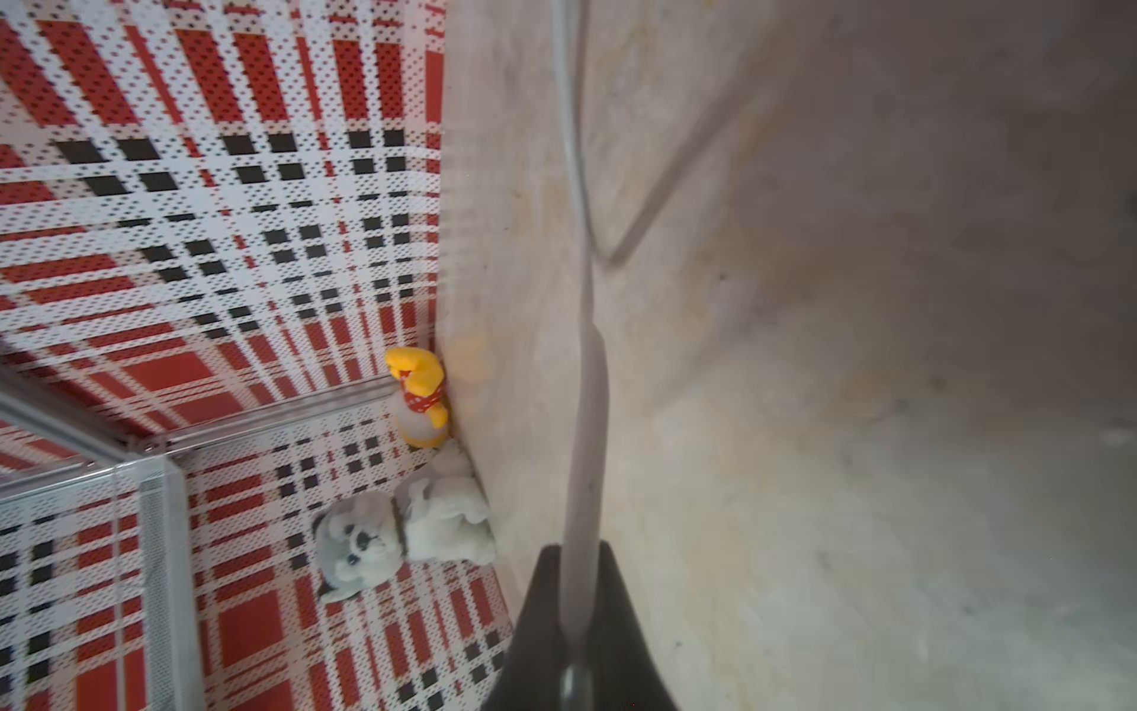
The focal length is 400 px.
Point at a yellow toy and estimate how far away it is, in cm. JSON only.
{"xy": [420, 410], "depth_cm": 66.3}
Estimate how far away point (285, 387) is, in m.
0.677
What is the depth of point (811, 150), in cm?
10.4
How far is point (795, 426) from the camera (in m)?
0.125
